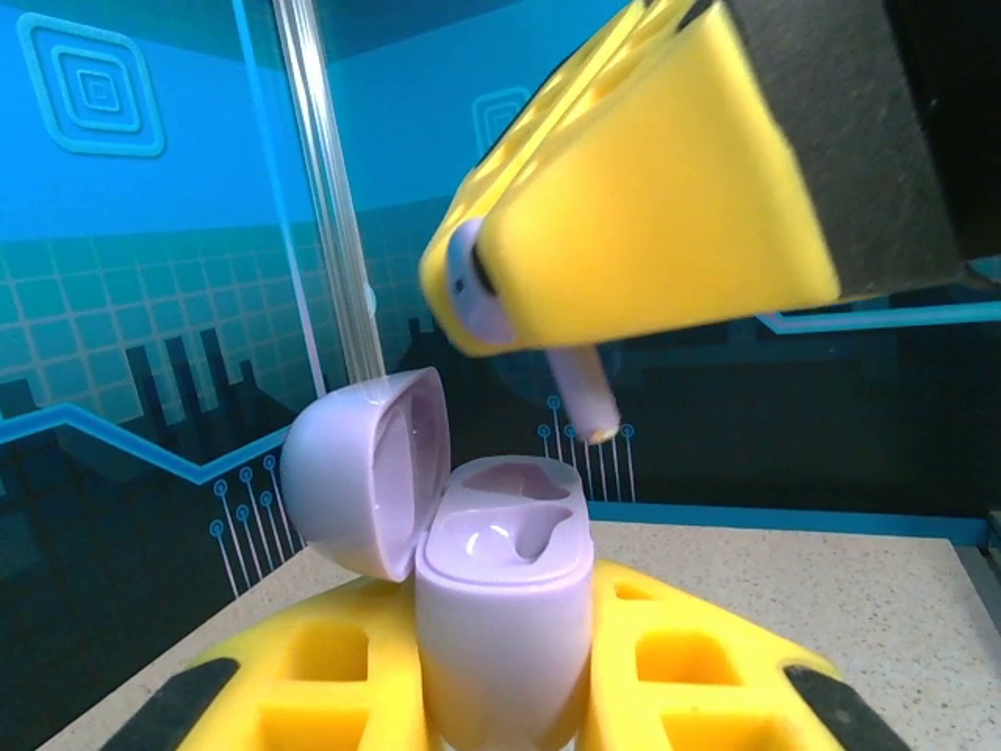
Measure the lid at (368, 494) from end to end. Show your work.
Physical span ≈ 2.4 cm
Edge pixels: (359, 385), (375, 577)
Span in the image = √((375 - 359)² + (577 - 385)²) = 193 px
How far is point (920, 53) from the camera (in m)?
0.09
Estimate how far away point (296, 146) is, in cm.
78.9
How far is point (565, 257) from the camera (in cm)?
6.6
